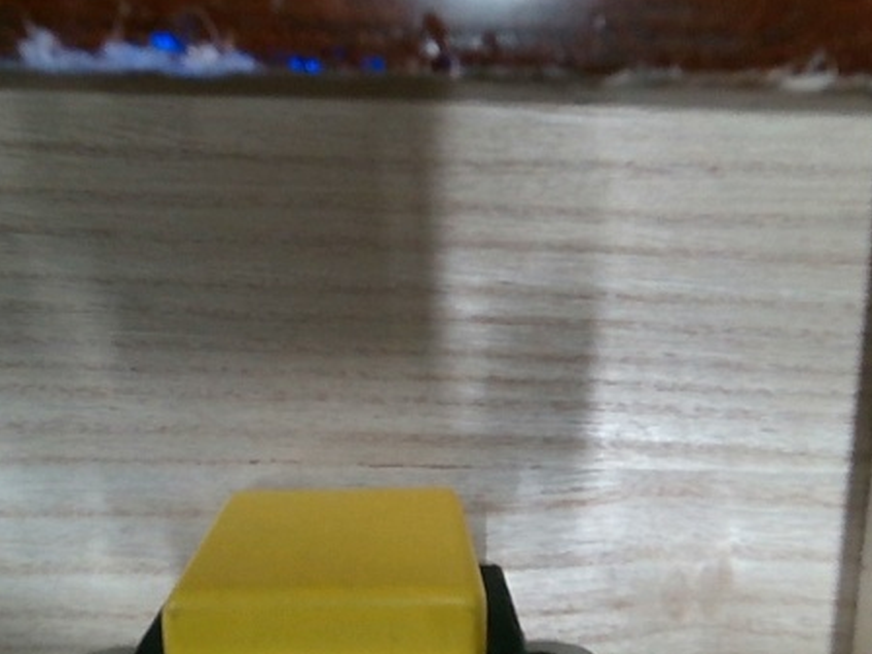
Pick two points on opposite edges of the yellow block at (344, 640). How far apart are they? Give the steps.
True size ≈ 4.9 cm
Edge pixels: (164, 640), (483, 640)
Apparent size = 483 − 164 = 319 px
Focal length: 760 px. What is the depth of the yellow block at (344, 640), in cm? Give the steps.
Depth = focal length × true size ÷ apparent size = 760 × 4.9 ÷ 319 = 11.7 cm
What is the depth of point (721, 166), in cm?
15.6
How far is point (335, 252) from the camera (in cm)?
15.6
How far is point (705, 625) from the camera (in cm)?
16.7
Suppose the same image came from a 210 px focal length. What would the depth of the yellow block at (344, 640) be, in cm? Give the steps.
Depth = focal length × true size ÷ apparent size = 210 × 4.9 ÷ 319 = 3.2 cm
